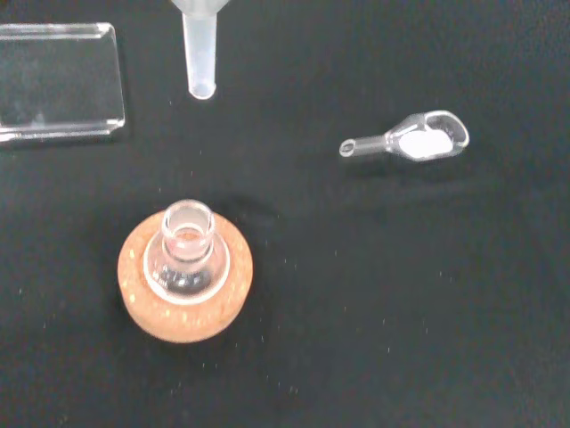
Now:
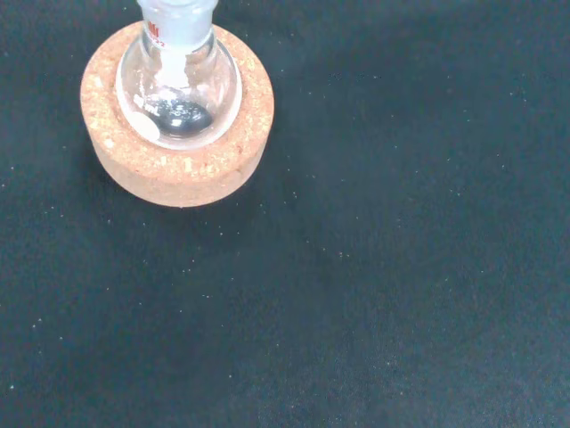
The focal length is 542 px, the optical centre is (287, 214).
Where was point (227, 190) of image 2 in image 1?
[211, 333]
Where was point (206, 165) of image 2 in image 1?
[197, 318]
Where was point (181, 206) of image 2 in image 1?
[177, 341]
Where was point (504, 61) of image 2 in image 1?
[439, 246]
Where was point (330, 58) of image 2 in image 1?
[304, 235]
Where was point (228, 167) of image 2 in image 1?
[212, 320]
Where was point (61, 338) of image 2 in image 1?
out of view
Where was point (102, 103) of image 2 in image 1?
[132, 269]
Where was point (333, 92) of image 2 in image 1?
[303, 261]
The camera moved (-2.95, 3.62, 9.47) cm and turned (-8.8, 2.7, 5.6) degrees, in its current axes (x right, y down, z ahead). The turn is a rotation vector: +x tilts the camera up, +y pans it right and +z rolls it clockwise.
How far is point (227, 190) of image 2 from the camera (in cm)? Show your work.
In image 1: (211, 333)
Lens distortion: small
Without the rotation = (211, 333) rotated by (8.8, -2.7, -5.6) degrees = (195, 257)
Disparity in y = 257 - 190 = 67 px
Pixels from centre = 257 - 214 = 43 px
Depth = (focal length * move down - pixels from centre * move ahead) / disparity = (542 * 3.62 - 43 * 9.47) / 67 = (1962.04 - 407.21) / 67 = 1554.83 / 67 = 23.2 cm
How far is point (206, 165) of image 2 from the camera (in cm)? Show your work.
In image 1: (197, 318)
Lens distortion: small
Without the rotation = (197, 318) rotated by (8.8, -2.7, -5.6) degrees = (179, 244)
Disparity in y = 244 - 165 = 79 px
Pixels from centre = 244 - 214 = 30 px
Depth = (focal length * move down - pixels from centre * move ahead) / disparity = (542 * 3.62 - 30 * 9.47) / 79 = (1962.04 - 284.1) / 79 = 1677.94 / 79 = 21.2 cm
